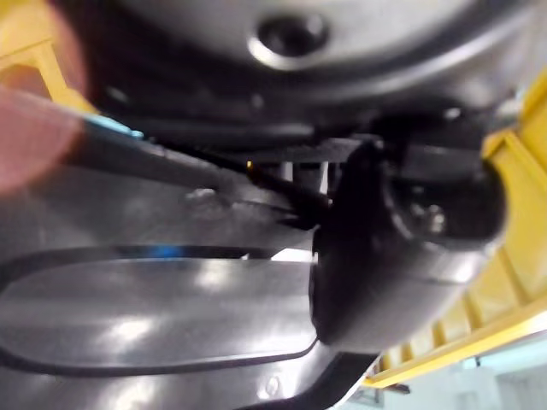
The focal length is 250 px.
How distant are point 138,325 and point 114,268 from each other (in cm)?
3.1

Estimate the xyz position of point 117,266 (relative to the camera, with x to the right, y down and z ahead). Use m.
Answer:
(-0.066, 0.019, 0.100)

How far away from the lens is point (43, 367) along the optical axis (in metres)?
0.10

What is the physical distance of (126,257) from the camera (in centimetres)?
10.0

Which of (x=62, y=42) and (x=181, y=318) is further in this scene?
(x=181, y=318)

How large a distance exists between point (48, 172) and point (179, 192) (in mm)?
35

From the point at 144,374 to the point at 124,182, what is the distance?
0.298ft

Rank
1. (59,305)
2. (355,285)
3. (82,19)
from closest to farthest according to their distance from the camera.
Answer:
(82,19) < (355,285) < (59,305)

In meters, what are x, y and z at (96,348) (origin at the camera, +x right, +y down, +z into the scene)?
(-0.081, 0.055, 0.108)

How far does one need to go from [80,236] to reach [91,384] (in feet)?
0.23

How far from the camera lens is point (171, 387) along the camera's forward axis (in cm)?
11.9

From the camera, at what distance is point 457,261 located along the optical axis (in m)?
0.05

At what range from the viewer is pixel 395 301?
0.06 meters

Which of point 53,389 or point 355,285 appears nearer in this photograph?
point 355,285

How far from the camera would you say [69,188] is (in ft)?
0.24

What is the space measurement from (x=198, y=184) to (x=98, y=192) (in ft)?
0.09

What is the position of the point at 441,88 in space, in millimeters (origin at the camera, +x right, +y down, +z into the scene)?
(29, -24, 46)

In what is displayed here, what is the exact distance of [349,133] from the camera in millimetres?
55

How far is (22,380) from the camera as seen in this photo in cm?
9.6

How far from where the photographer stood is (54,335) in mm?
100

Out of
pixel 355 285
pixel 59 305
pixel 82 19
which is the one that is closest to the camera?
pixel 82 19

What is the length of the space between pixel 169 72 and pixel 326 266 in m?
0.06

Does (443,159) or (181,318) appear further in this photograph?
(181,318)
